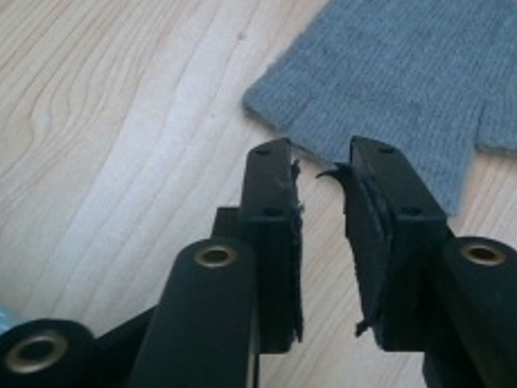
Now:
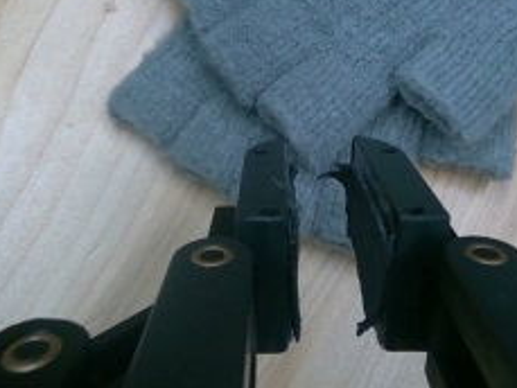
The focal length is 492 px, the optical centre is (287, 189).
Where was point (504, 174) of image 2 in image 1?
out of view
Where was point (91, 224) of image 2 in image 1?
[227, 185]
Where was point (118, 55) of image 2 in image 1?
[247, 68]
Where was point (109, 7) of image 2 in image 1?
[241, 36]
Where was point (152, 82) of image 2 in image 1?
[273, 86]
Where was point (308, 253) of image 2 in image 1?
hidden
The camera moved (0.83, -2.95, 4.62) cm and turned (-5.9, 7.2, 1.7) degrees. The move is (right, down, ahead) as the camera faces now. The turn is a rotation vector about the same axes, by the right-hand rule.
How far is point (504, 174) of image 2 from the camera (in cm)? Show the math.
In image 1: out of view, so can't triangulate
Depth ≈ 14.9 cm
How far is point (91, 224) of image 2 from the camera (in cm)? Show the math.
In image 1: (227, 185)
Lens distortion: small
With the camera's turn undone = (227, 185) rotated by (5.9, -7.2, -1.7) degrees = (161, 136)
Parallax in y = 136 − 224 = -88 px
Pixels from centre = 136 − 189 = -53 px
Depth = (focal length × move down − pixels from centre × move ahead) / parallax = (492 × (-2.95) − (-53) × 4.62) / (-88) = (-1451.4 − (-244.86)) / (-88) = -1206.54 / (-88) = 13.7 cm
